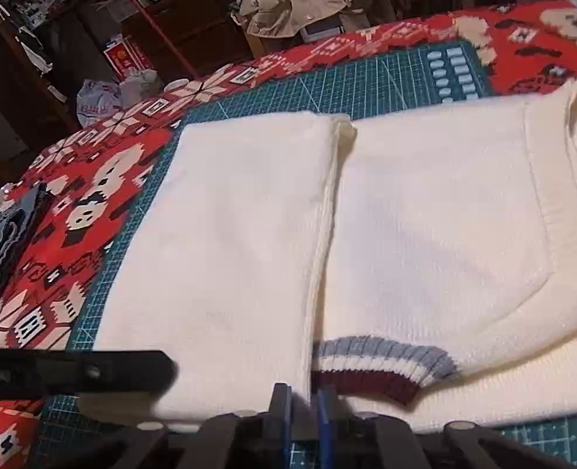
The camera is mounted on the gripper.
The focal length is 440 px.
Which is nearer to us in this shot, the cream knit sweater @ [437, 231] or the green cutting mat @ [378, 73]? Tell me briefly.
The cream knit sweater sits closer.
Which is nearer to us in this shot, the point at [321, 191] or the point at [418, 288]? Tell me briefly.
The point at [418, 288] sits closer.
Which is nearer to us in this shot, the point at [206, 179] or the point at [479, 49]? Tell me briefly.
The point at [206, 179] sits closer.
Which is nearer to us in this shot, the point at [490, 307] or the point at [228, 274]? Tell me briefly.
The point at [490, 307] sits closer.
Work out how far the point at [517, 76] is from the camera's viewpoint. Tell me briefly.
29.2 centimetres or so.
